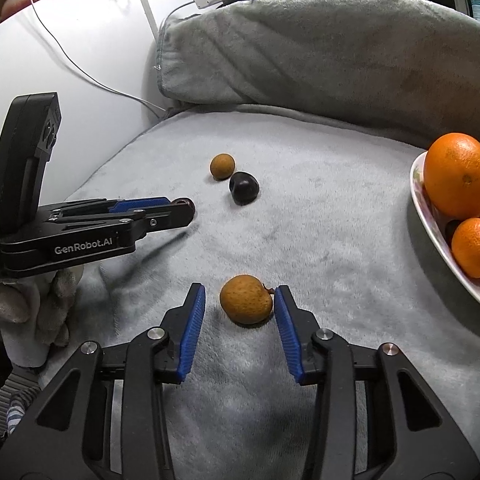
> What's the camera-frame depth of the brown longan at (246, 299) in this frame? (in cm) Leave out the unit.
11.5
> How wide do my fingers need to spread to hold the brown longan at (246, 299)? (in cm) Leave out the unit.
3.1
